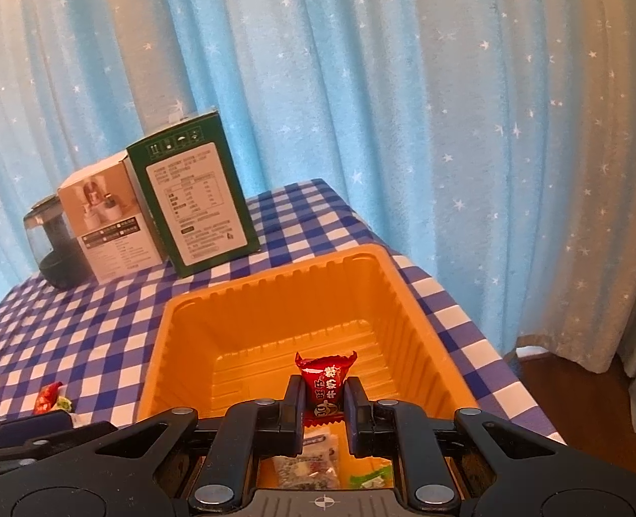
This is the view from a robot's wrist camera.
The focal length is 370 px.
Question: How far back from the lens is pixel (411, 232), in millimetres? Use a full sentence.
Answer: The camera sees pixel (411, 232) at a depth of 862mm.

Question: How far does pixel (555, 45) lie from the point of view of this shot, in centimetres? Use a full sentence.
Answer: The z-distance from the camera to pixel (555, 45) is 61.0cm.

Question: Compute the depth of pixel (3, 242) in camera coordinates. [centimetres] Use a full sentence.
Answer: Along the camera's viewing axis, pixel (3, 242) is 89.7cm out.

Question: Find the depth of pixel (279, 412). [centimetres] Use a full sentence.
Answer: Along the camera's viewing axis, pixel (279, 412) is 9.3cm out.

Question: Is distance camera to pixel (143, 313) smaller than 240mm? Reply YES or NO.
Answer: NO

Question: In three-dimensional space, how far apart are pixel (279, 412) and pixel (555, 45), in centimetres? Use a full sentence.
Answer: The straight-line distance between pixel (279, 412) and pixel (555, 45) is 90.0cm.

